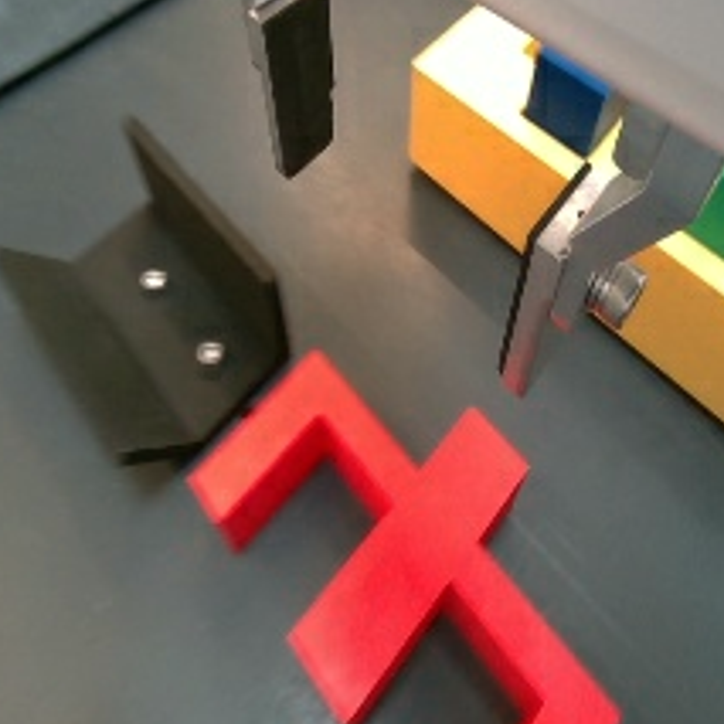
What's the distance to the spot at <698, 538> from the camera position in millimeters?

225

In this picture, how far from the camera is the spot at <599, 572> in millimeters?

221

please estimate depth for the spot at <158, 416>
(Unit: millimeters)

242

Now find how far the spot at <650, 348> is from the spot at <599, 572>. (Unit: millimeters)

89

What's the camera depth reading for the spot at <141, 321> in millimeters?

275

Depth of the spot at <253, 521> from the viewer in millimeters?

226

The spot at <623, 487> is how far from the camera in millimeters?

236

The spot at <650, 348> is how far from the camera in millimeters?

255

